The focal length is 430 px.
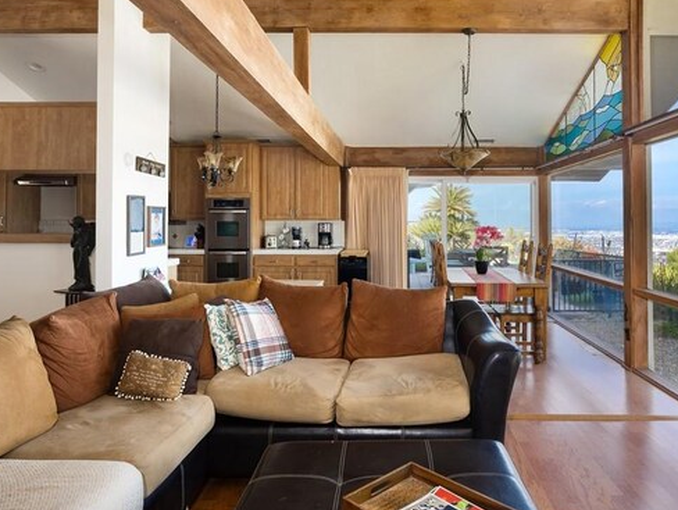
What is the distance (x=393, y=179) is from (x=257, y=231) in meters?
2.17

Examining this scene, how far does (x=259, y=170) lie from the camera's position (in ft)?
21.1

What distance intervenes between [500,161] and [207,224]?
4.35 m

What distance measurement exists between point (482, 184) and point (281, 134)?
123 inches

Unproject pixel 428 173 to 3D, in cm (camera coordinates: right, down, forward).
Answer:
(137, -125, 640)

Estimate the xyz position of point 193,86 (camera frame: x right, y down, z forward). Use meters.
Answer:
(-1.76, -2.07, 5.38)

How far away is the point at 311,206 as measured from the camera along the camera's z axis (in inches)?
255

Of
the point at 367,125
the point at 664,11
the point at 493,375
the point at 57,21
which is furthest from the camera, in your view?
the point at 367,125

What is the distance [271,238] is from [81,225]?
3.43 meters

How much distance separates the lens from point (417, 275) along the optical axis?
672cm

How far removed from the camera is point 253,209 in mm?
6359

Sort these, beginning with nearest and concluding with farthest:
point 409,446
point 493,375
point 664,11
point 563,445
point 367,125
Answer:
1. point 409,446
2. point 493,375
3. point 563,445
4. point 664,11
5. point 367,125

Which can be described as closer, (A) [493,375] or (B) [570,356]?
(A) [493,375]

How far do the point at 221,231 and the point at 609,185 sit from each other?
16.3ft

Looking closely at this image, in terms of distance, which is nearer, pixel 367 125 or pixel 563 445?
pixel 563 445

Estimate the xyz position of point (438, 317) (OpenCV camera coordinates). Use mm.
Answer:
(652, 403, 2775)

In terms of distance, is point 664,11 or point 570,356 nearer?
point 664,11

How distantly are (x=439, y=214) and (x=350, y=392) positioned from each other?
184 inches

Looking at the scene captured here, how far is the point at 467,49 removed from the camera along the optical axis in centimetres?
442

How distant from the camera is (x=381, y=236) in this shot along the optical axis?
21.1 feet

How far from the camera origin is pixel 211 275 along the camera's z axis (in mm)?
6340

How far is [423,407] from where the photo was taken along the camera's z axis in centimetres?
217

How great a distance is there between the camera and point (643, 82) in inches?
134
